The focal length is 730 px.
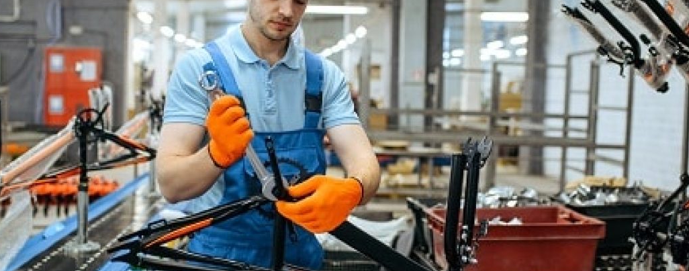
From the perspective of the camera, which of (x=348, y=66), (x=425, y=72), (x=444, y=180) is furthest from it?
(x=348, y=66)

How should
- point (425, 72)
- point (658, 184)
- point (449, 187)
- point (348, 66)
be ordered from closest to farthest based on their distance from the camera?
point (449, 187) < point (658, 184) < point (425, 72) < point (348, 66)

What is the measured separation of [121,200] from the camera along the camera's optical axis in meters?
4.28

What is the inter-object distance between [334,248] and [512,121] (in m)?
5.33

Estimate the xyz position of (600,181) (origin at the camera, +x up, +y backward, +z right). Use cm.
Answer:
(-24, -373, 131)

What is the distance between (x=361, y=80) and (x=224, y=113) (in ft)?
15.3

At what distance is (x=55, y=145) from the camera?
9.89 ft

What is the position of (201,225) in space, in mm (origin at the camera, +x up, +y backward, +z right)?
(-163, -1308, -257)

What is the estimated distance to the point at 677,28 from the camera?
1997 millimetres

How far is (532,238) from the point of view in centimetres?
265

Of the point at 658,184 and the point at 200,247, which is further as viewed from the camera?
the point at 658,184

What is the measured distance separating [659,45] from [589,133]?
3.35 metres

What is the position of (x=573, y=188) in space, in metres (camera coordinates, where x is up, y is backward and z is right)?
(-0.27, -3.65, 1.15)

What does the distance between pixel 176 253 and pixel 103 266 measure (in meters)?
1.52

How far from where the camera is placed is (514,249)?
265cm

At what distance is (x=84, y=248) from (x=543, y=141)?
3.62m

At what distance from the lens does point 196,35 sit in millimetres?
17285

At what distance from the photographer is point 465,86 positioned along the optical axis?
424 inches

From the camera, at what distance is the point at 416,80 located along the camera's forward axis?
32.4ft

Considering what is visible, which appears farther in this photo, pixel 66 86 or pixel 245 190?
pixel 66 86

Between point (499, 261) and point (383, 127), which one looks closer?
point (499, 261)

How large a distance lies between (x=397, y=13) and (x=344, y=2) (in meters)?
1.53

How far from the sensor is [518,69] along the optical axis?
15887mm
